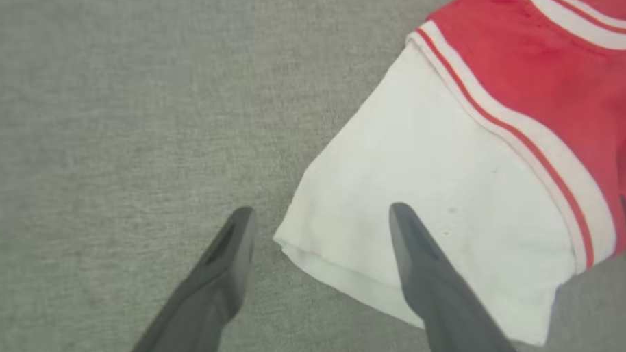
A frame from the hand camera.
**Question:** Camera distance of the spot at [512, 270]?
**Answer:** About 0.149m.

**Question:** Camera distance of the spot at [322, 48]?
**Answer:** About 0.181m.

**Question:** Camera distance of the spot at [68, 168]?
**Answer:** About 0.155m.

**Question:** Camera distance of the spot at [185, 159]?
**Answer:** About 0.158m.

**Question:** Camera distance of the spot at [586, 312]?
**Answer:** About 0.159m.

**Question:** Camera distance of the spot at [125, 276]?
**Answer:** About 0.145m.

